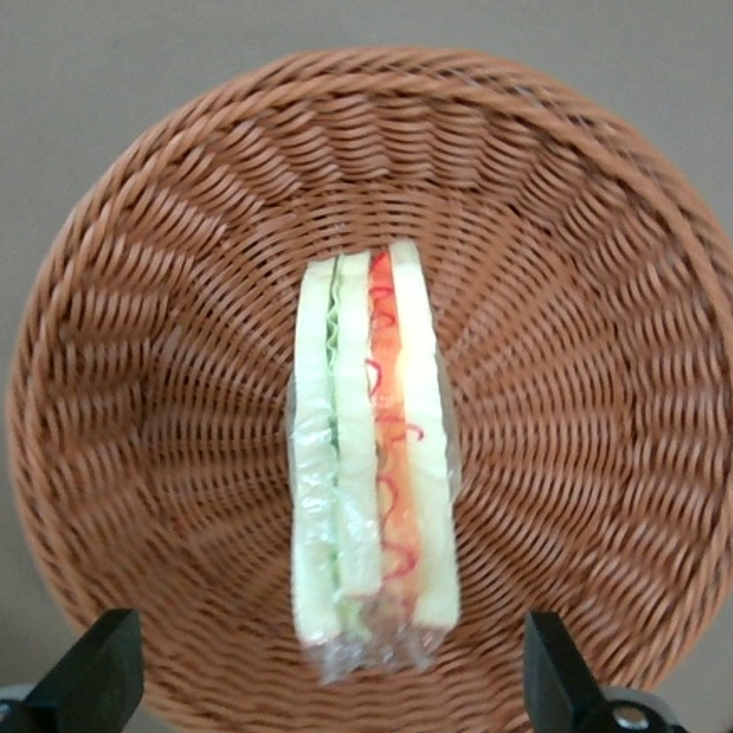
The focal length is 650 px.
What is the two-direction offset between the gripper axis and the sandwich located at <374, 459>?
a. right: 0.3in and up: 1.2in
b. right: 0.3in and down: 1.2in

a.

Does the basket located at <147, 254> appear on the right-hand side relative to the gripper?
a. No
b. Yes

a.

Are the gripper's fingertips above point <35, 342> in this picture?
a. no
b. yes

a.

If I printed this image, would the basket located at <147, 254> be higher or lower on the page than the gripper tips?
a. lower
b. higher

b.

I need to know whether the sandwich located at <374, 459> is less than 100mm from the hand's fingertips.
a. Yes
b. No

a.

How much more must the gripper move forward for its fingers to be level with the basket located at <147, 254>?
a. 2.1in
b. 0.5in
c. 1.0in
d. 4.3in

d.

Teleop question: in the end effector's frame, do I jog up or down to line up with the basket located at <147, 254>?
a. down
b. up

b.

